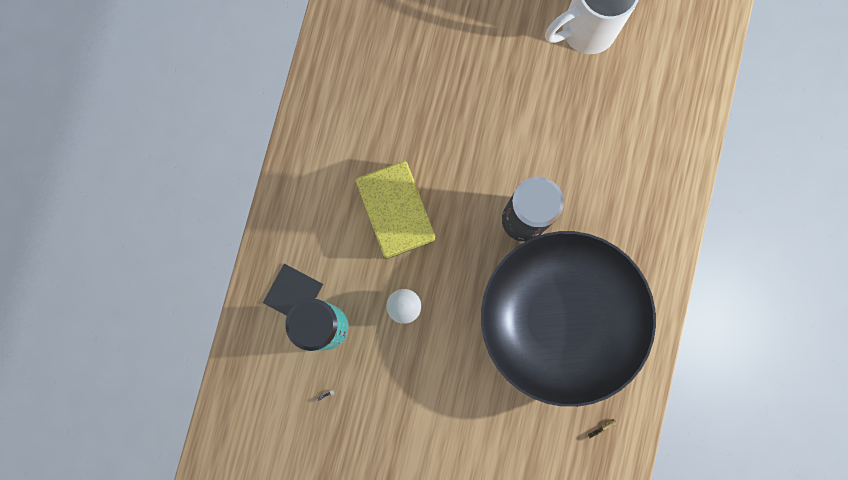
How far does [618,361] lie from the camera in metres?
0.96

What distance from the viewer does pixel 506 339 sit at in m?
0.97

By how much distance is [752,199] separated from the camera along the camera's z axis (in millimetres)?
1905

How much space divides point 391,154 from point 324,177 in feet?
0.28

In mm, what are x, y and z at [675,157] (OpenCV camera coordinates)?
(301, -99, 1014)

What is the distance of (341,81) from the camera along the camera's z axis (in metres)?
1.03

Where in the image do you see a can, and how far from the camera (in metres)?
[316,325], 0.857 metres

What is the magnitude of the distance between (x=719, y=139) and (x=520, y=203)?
0.30 meters

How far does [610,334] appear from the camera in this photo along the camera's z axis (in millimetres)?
980

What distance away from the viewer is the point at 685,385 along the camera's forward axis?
73.05 inches

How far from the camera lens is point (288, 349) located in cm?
98.7

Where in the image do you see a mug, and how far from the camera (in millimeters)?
[591, 25], 947 millimeters

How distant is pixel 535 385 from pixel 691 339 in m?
1.03

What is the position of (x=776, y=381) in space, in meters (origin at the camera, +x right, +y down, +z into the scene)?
(0.771, 0.310, 1.856)

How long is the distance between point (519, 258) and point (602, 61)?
268 mm

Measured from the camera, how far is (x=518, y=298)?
988mm

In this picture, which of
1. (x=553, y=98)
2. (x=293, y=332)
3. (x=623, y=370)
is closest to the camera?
(x=293, y=332)

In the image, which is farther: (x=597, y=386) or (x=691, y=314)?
(x=691, y=314)

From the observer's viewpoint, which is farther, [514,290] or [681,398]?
[681,398]
